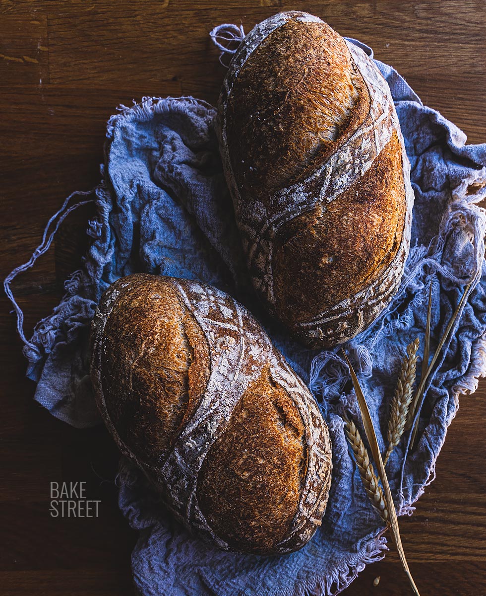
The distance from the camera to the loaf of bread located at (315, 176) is fifty-three centimetres.
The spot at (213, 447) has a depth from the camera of fifty-four centimetres.
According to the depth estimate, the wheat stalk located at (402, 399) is fifty-nine centimetres from the camera.
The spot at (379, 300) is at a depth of fifty-seven centimetres.
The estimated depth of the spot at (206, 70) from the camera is sixty-four centimetres.
